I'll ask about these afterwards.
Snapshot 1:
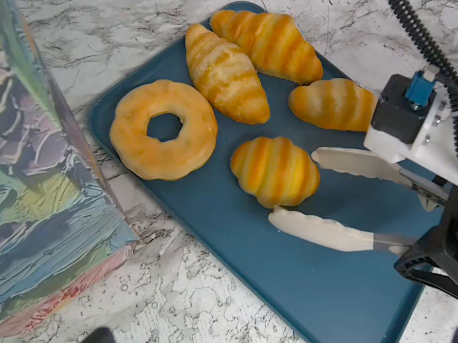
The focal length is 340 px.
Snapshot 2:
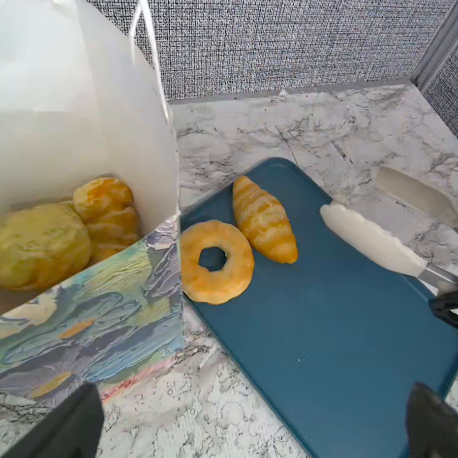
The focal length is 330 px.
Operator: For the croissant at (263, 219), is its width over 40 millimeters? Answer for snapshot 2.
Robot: yes
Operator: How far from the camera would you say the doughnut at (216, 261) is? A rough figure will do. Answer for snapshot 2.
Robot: 434 millimeters
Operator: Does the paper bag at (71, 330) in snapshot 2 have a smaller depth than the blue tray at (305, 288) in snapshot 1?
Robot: yes
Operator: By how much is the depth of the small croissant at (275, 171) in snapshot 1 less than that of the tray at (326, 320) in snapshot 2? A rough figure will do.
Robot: 86 millimeters
